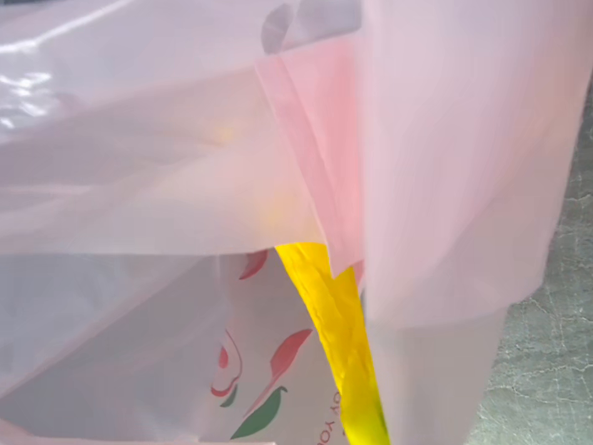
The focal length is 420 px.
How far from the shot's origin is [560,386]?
0.229m

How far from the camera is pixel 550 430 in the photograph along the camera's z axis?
0.233 m

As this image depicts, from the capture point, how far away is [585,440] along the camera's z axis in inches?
8.66

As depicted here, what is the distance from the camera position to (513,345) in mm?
248

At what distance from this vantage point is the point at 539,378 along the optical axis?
238 millimetres
